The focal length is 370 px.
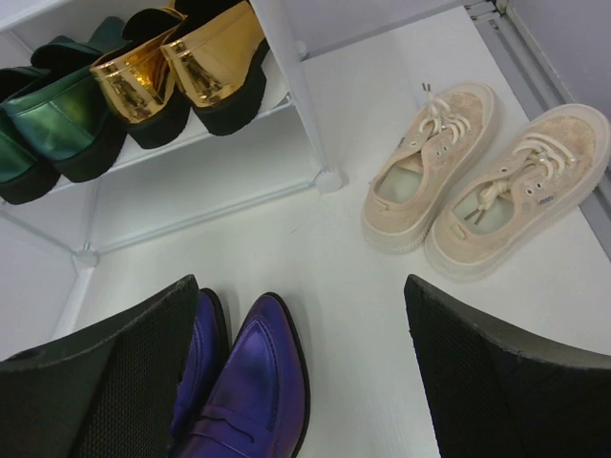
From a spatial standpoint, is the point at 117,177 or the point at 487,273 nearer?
the point at 487,273

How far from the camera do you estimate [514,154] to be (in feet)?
1.275

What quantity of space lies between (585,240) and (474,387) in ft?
1.344

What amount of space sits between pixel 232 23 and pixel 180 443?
0.416 m

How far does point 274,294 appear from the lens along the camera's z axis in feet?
1.453

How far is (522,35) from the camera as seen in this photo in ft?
1.854

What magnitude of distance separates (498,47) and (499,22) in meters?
0.060

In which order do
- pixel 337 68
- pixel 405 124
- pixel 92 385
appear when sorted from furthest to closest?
1. pixel 337 68
2. pixel 405 124
3. pixel 92 385

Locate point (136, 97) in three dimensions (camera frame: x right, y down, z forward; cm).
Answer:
(-17.8, -14.1, 39.6)

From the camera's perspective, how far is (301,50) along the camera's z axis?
2.132 feet

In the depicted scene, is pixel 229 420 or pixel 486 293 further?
pixel 486 293

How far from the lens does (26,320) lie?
49.1 centimetres

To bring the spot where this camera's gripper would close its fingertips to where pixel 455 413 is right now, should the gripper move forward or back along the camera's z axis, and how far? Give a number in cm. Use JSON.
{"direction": "back", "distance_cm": 5.0}

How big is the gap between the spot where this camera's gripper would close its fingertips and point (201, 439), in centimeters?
28.2

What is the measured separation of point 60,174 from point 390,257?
422mm

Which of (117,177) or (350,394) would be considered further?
(117,177)

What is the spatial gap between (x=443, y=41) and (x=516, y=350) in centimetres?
62.1

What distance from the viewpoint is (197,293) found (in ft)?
0.493

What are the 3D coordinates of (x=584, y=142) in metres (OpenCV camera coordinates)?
(0.297, -0.092, 0.390)

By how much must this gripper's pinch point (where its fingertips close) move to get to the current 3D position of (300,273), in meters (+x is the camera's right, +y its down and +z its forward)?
(-0.002, 0.035, 0.333)

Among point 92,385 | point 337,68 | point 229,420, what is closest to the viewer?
point 92,385

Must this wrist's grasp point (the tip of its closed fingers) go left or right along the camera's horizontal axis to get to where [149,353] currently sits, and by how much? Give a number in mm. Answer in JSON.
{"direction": "left", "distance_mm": 40}

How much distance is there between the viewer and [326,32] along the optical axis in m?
0.638

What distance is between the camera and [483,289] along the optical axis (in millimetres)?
409

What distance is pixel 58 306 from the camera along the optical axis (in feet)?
1.758

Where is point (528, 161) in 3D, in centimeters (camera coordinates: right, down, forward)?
(23.5, -7.1, 38.6)

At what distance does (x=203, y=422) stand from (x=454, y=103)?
44.8cm
